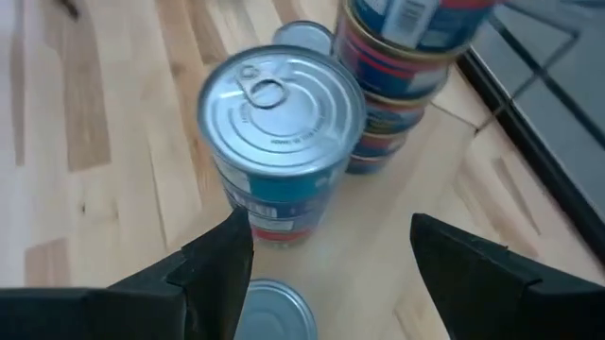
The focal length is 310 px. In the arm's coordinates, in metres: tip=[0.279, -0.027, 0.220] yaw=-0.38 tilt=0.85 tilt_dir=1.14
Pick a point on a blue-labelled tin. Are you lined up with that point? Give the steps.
Blue-labelled tin: at (282, 107)
Spot straight below the gripper: (307, 290)
Offset right in the picture ≈ -0.023 m
Offset up in the picture ≈ 0.072 m
Picture right, in the arm's axes = (cos(yaw), sin(yaw)) = (cos(-0.38), sin(-0.38)) = (0.929, -0.371)
Picture up, in the arm's axes = (-sin(yaw), cos(yaw)) = (0.371, 0.929)
Move = offset right × picture right + offset up × picture up = -0.023 × (0.929, -0.371) + 0.072 × (0.371, 0.929) = (0.005, 0.075) m
Target = tip + move = (0.279, -0.027) + (0.005, 0.075) = (0.284, 0.048) m
Length of the move = √(0.005² + 0.075²) = 0.075 m
Lined up (within 0.02 m)? 0.075 ≥ 0.02, so no
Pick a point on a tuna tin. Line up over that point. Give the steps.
Tuna tin: at (400, 75)
Spot straight below the gripper: (307, 290)
Offset right in the picture ≈ 0.048 m
Offset up in the picture ≈ 0.106 m
Picture right, in the arm's axes = (cos(yaw), sin(yaw)) = (cos(-0.38), sin(-0.38)) = (0.929, -0.371)
Picture up, in the arm's axes = (-sin(yaw), cos(yaw)) = (0.371, 0.929)
Move = offset right × picture right + offset up × picture up = 0.048 × (0.929, -0.371) + 0.106 × (0.371, 0.929) = (0.084, 0.081) m
Target = tip + move = (0.279, -0.027) + (0.084, 0.081) = (0.363, 0.054) m
Length of the move = √(0.084² + 0.081²) = 0.117 m
Lined up already (within 0.02 m)? 0.117 ≥ 0.02, so no
